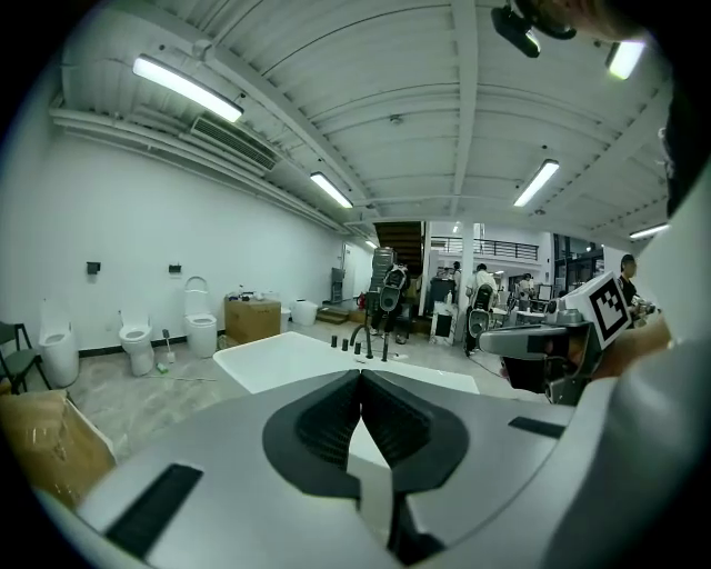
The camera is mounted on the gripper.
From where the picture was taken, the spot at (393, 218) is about 12.5 feet away.
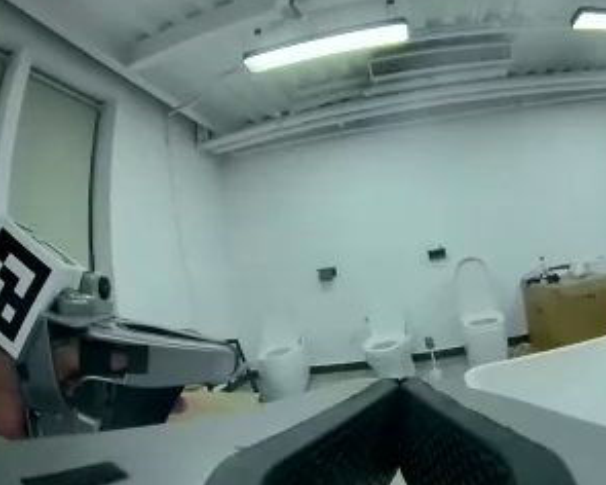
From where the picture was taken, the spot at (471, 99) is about 8.3 feet away.
